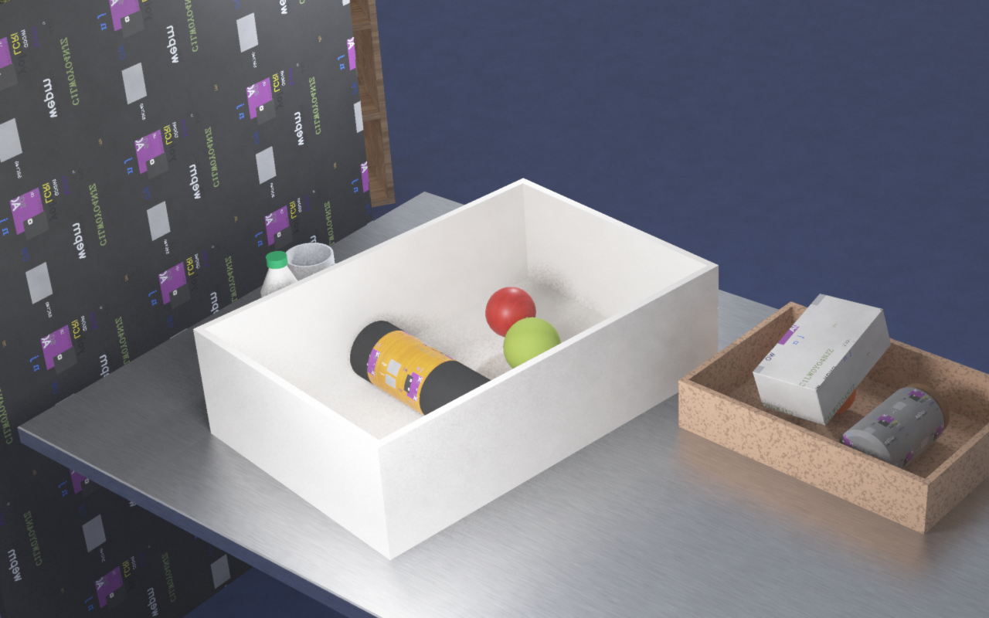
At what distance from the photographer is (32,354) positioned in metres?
2.704

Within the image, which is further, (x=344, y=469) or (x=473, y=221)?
(x=473, y=221)

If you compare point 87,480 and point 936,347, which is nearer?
point 87,480

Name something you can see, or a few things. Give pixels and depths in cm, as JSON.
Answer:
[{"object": "box", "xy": [822, 358], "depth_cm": 233.2}]

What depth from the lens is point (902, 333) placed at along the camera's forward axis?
149.64 inches

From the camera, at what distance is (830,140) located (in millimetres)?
4620

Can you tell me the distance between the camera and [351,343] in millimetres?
2591

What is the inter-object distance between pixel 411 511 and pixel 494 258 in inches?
24.40

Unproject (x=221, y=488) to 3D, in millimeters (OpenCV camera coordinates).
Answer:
(-363, 238, 2372)

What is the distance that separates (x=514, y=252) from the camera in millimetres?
2758

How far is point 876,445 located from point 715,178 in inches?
90.28

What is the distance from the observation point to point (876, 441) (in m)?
2.242

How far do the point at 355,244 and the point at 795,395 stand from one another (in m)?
0.899

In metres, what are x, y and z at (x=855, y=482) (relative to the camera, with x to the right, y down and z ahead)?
(0.454, 0.218, 2.244)

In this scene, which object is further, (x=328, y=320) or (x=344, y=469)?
(x=328, y=320)

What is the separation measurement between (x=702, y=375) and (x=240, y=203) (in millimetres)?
923

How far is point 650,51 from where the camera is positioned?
5.200 m

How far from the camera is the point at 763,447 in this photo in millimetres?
2334
